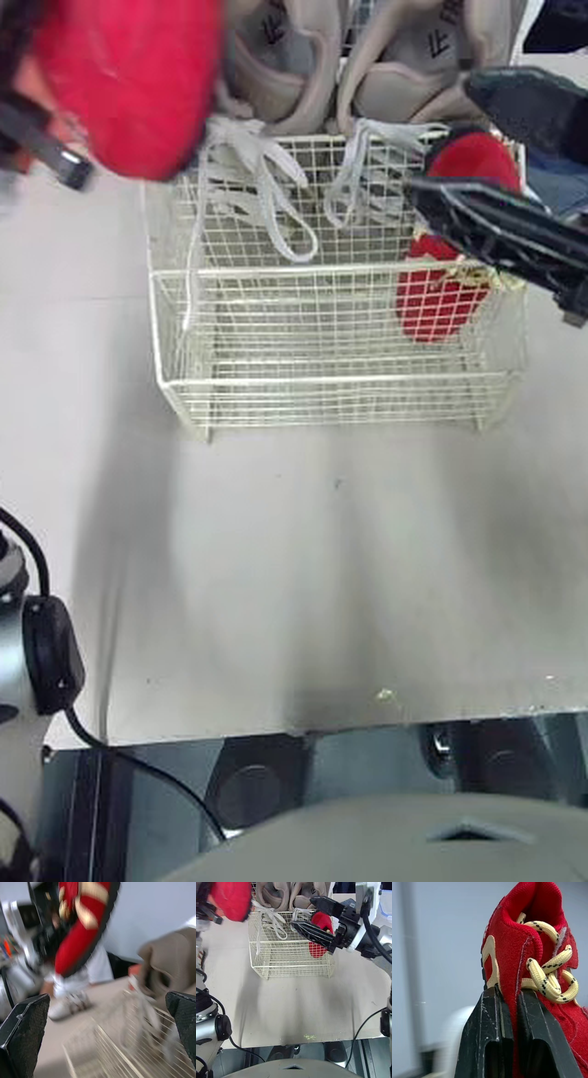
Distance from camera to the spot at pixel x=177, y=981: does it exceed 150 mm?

Yes.

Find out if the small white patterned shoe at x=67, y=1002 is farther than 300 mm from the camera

Yes.

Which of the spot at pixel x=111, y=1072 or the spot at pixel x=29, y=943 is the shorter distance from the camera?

It looks like the spot at pixel x=29, y=943 is nearer.

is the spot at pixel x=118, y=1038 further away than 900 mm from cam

No.

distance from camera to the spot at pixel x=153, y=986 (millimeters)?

I'd estimate 246 mm.

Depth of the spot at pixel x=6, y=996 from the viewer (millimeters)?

247 mm or so.

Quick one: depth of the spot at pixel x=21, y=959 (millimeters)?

Roughly 248 mm from the viewpoint.

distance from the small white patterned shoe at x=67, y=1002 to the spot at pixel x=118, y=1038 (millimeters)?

224 mm

